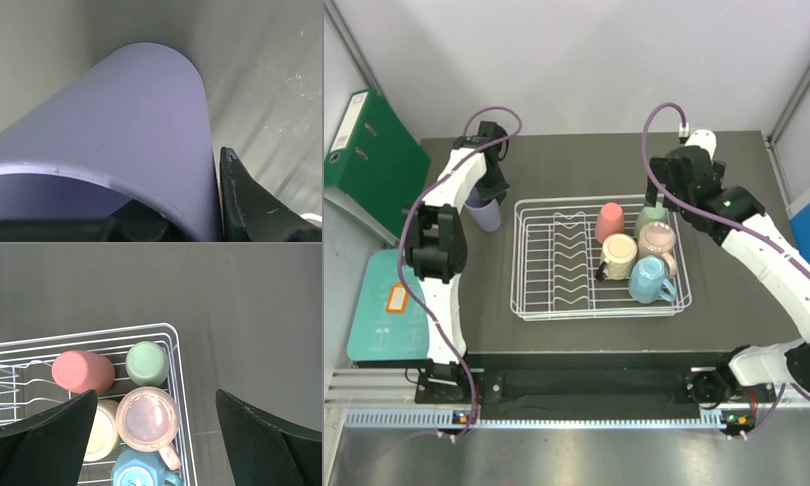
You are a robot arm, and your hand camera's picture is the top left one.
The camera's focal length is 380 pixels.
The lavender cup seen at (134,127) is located 0.05 metres from the end effector's fingertips.
